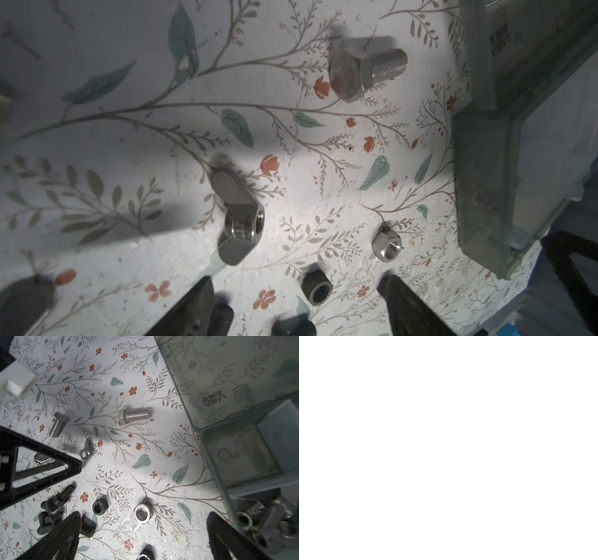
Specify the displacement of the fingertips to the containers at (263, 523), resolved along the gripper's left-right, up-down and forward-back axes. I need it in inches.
right 4.3 inches / down 0.9 inches / forward 0.4 inches
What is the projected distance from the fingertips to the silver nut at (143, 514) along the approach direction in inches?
2.3 inches
